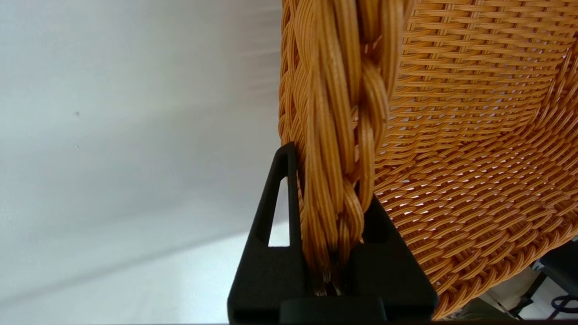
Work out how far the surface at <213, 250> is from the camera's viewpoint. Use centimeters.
25.4 centimeters or so.
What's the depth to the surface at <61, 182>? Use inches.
Looks like 7.0 inches.
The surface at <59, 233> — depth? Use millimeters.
Its depth is about 196 millimeters.
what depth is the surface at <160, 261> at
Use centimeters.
It's 23.9 centimeters away.
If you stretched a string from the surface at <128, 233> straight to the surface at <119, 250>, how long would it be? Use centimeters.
Around 1.7 centimeters, point to point.
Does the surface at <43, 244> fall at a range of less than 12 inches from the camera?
Yes
